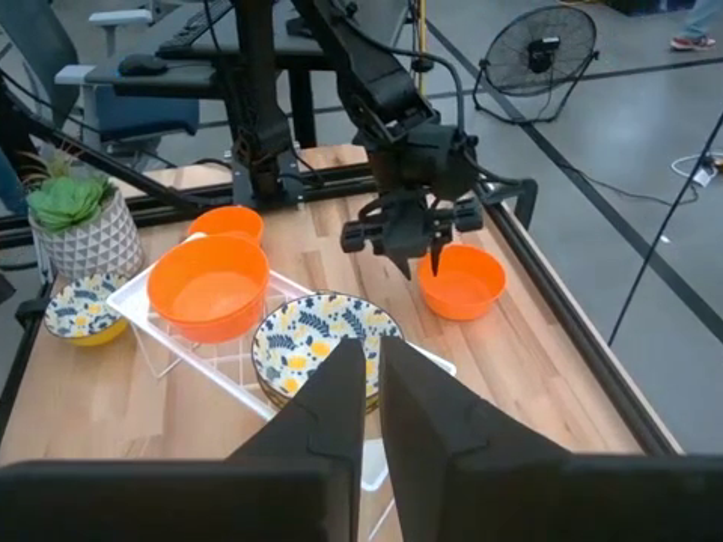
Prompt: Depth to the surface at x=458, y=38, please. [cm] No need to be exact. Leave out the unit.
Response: 371

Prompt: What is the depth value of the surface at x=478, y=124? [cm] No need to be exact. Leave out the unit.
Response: 286

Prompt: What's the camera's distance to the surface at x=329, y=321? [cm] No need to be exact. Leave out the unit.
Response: 43

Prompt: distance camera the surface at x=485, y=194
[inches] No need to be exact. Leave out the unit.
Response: 33

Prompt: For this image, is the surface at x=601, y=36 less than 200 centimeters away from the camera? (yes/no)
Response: no

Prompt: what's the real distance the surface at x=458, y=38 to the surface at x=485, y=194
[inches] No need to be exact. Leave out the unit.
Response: 131

